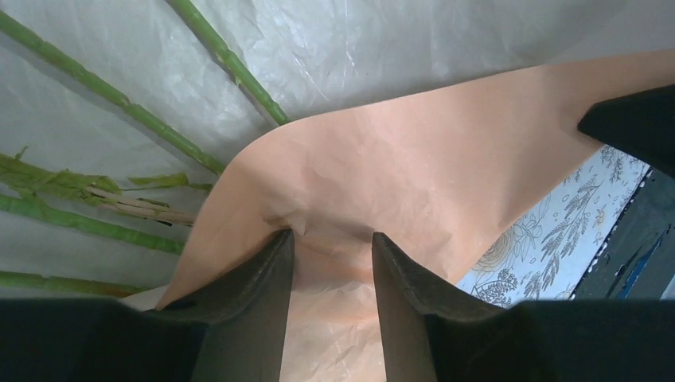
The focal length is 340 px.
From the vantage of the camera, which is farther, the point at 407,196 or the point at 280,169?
the point at 407,196

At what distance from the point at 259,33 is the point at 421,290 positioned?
0.354 feet

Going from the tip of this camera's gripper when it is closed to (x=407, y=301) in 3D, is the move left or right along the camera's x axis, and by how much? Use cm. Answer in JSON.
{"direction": "right", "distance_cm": 1.8}

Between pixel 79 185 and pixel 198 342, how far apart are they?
0.099 meters

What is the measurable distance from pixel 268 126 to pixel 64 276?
9.1cm

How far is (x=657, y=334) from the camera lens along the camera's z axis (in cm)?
3.2

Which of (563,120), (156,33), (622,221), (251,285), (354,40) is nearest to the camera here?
(251,285)

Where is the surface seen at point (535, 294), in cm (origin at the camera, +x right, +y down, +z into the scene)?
(13.9, 7.0, 24.0)

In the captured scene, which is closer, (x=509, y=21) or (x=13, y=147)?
(x=13, y=147)

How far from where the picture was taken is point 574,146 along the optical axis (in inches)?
6.89

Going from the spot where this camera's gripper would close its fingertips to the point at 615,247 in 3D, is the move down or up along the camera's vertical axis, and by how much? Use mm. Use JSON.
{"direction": "down", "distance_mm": 23}

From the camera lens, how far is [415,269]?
0.328ft

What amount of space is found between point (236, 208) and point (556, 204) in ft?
0.688

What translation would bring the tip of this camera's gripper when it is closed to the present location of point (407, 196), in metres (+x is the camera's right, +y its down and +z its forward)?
(0.033, -0.018, 0.006)

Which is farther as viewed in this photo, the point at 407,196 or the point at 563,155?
the point at 563,155

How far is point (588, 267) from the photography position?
261mm

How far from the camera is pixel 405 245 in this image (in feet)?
0.535

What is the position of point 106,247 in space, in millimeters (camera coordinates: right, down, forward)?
(-84, 19, 123)

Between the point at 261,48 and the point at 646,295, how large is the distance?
0.382 meters

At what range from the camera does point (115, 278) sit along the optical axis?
0.414 feet

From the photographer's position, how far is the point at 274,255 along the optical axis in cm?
11.2

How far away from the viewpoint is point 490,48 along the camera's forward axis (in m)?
0.177

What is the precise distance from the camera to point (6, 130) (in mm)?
105

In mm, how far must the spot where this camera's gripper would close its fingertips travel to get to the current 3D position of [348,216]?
12

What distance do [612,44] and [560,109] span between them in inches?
3.98

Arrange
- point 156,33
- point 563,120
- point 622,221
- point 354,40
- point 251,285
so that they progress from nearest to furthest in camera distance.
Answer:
point 251,285
point 156,33
point 354,40
point 563,120
point 622,221

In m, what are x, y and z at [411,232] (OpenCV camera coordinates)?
(0.034, 0.018, 0.162)
